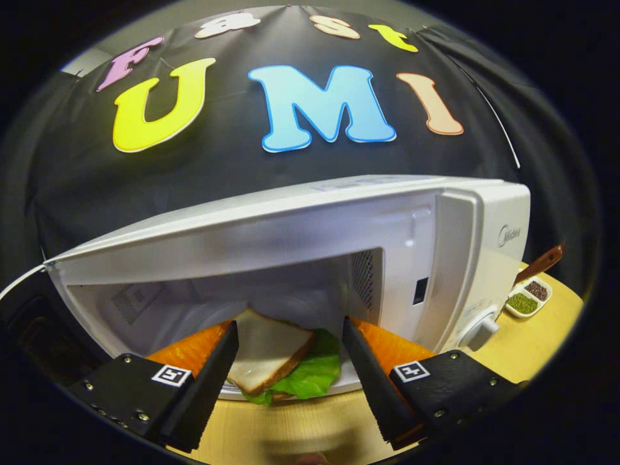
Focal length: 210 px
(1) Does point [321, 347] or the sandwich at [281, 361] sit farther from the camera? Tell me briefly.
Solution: Ranking point [321, 347] and the sandwich at [281, 361] by depth, the farther comes out as point [321, 347].
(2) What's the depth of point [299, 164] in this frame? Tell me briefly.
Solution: In this image, the depth of point [299, 164] is roughly 0.422 m.
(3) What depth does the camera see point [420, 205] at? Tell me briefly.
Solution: The camera sees point [420, 205] at a depth of 0.101 m.
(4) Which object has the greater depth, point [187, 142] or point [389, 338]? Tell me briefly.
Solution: Of point [187, 142] and point [389, 338], the one with the larger depth is point [187, 142].
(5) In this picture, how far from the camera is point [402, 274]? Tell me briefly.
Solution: Point [402, 274] lies at roughly 0.115 m from the camera.
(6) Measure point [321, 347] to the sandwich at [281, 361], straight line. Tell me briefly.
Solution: The segment joining point [321, 347] and the sandwich at [281, 361] has a length of 0.050 m.
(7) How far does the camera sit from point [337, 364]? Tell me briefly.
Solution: In this image, the depth of point [337, 364] is roughly 0.173 m.
